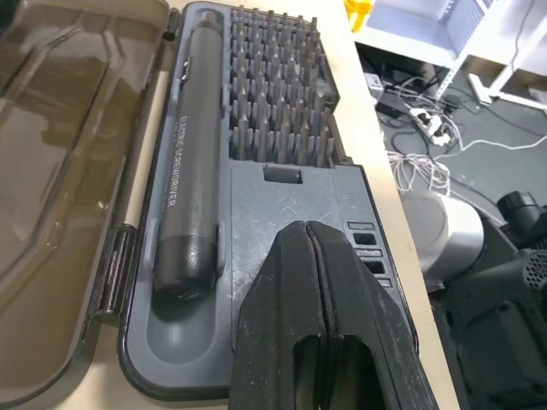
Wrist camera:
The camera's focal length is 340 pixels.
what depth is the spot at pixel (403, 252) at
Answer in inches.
I'd say 5.3in.
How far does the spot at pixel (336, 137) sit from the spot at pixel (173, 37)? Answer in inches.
They're about 4.1in apart.
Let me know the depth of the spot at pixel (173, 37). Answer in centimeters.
18.0cm, roughly.
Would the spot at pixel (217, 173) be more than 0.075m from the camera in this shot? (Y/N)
Y
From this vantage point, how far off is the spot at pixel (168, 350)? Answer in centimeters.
Somewhere near 8.5cm.
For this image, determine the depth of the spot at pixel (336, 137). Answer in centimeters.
Looks like 15.2cm.
